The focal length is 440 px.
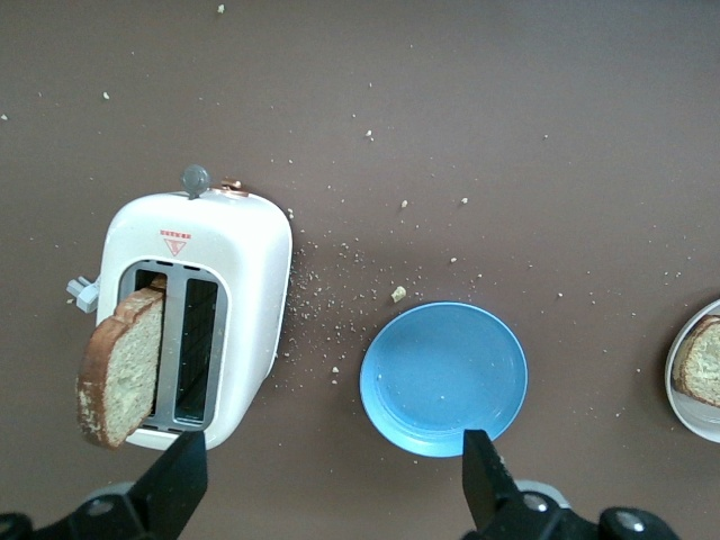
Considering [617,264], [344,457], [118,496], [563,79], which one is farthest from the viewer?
[344,457]

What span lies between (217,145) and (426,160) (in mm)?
231

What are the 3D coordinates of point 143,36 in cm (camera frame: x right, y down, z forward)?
(-23.1, -25.0, 45.4)

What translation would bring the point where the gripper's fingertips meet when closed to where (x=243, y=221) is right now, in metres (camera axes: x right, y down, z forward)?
(-0.088, -0.106, 0.191)

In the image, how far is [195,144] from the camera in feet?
1.564

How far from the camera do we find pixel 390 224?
49.8cm

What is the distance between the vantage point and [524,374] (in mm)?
508

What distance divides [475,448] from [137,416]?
30.8cm

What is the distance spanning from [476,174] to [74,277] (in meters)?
0.478

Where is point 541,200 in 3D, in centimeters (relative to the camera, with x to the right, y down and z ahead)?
(20.2, -8.4, 49.3)

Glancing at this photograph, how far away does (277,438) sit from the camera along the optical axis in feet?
1.810

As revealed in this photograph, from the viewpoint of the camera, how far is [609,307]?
0.520 meters

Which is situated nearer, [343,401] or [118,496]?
[118,496]

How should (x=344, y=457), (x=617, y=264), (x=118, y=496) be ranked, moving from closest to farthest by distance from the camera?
(x=118, y=496), (x=617, y=264), (x=344, y=457)

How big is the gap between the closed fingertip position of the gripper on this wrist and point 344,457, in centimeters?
43.0

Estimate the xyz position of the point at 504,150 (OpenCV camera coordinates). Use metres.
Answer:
(0.156, -0.138, 0.482)

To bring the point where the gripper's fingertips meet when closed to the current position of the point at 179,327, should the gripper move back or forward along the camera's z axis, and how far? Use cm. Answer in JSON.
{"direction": "forward", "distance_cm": 19.4}

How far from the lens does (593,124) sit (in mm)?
476

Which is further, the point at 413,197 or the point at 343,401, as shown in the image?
the point at 343,401

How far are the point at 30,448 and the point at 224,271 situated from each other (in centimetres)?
43.9

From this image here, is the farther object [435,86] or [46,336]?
[46,336]

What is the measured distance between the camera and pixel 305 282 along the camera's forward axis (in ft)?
1.675

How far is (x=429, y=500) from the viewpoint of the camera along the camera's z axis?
57.2 cm

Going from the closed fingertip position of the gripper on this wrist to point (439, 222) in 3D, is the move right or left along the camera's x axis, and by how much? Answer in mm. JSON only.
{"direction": "right", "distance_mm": 97}

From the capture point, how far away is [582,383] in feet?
1.771

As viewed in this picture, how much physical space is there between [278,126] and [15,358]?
42.6 cm

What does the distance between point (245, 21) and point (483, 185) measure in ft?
1.008
